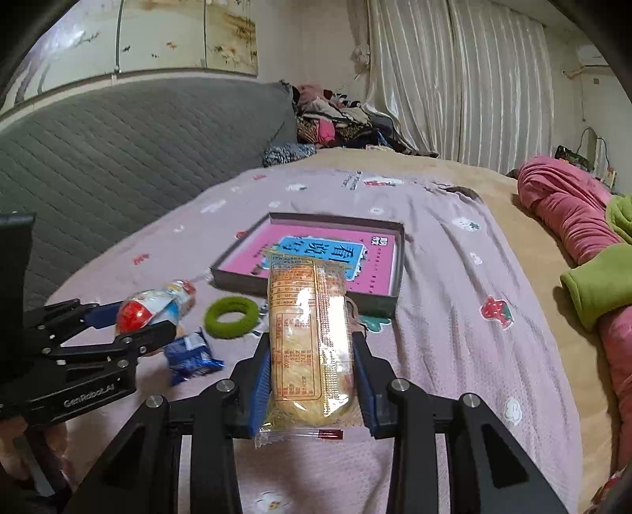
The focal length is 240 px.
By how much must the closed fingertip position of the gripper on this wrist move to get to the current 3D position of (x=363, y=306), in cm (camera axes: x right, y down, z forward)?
(6.6, 0.3, 18.8)

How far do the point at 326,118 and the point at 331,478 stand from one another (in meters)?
2.060

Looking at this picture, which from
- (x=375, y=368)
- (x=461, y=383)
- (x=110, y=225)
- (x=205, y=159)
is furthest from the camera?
(x=205, y=159)

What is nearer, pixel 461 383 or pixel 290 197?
pixel 461 383

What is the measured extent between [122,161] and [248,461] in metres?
0.883

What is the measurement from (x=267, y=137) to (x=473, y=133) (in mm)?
2125

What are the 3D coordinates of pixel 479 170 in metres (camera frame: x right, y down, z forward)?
(0.995, -0.634, 1.107)

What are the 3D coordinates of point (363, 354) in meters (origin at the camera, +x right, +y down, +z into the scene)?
(0.021, 0.033, 0.097)

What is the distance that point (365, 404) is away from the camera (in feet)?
0.247

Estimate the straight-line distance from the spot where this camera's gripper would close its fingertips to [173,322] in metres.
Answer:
0.122

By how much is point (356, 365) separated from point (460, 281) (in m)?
0.334

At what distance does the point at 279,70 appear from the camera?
159.9 cm

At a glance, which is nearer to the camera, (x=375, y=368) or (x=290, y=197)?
(x=375, y=368)

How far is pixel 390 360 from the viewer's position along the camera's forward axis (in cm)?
24.9

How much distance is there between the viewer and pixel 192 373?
0.240 meters

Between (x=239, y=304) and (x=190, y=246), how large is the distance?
258 mm

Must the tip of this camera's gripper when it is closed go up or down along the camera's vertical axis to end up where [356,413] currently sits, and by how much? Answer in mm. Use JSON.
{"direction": "down", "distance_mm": 24}

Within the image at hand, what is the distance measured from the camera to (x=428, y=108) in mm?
1842

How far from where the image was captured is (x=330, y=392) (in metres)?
0.093

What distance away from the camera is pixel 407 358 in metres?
0.244

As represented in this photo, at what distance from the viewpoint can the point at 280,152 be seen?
1.254m

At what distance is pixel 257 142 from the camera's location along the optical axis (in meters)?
1.206

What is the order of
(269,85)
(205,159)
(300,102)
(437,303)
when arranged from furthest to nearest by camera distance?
(300,102) > (269,85) > (205,159) > (437,303)

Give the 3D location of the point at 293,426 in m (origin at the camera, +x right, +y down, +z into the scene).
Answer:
(-0.008, 0.064, 0.089)

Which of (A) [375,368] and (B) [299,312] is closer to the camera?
(A) [375,368]

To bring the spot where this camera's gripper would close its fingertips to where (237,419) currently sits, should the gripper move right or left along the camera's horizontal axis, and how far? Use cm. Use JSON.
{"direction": "left", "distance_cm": 2.5}

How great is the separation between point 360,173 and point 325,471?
909 millimetres
